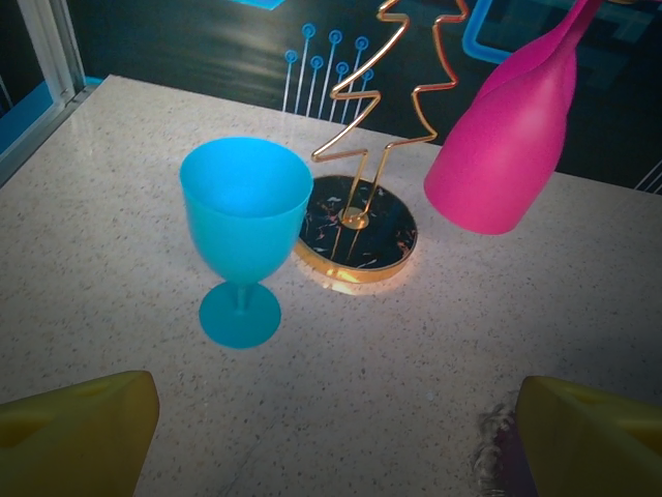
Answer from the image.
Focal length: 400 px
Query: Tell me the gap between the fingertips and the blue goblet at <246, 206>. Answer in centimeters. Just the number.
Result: 22.8
